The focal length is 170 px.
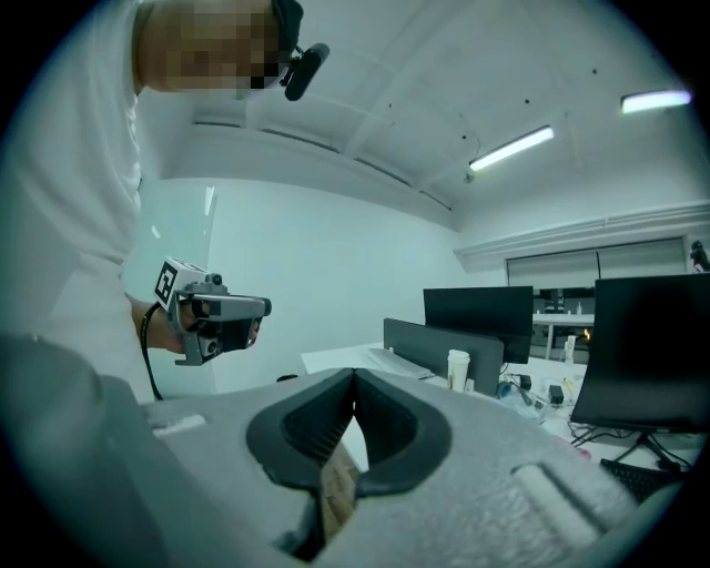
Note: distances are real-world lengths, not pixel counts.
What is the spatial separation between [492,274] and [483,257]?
0.415 m

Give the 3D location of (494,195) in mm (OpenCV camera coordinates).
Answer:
(2835, -1822, 2626)

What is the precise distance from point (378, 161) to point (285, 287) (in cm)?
269.3

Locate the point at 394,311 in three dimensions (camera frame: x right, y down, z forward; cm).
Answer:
(53.1, 38.3, 229.9)

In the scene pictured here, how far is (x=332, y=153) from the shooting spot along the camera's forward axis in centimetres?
216.7

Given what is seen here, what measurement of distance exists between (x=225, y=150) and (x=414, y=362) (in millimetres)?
3056

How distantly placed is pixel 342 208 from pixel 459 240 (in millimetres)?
2887

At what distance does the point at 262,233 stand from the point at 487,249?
3780 mm

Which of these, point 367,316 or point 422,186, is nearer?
point 367,316

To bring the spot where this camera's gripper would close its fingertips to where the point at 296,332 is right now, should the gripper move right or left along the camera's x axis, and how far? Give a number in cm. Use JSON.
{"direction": "left", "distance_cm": 62.9}

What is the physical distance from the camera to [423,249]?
2.765m

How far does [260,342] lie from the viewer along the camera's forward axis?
1.500 metres

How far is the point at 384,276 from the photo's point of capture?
2283 millimetres

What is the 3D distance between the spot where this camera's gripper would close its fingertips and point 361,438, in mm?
525

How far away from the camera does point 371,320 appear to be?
2.106 meters

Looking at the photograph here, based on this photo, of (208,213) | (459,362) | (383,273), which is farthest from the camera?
(383,273)

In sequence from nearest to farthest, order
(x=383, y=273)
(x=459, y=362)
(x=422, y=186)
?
(x=459, y=362) → (x=383, y=273) → (x=422, y=186)

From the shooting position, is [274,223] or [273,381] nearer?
[273,381]

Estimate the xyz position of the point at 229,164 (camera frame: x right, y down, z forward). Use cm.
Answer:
(-156.7, -146.8, 149.0)

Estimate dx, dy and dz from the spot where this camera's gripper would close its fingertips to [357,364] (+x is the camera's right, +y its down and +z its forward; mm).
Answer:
(14, 449, 875)

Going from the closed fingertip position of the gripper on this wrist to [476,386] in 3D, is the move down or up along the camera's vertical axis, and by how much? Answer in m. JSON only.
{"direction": "down", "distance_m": 0.403}

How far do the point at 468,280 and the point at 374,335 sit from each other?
2809mm

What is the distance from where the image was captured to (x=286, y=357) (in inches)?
63.11

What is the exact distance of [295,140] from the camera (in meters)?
1.918

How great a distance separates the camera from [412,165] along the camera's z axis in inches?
103.98

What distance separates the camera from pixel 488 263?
303.0cm

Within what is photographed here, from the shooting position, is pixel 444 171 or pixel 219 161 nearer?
pixel 219 161
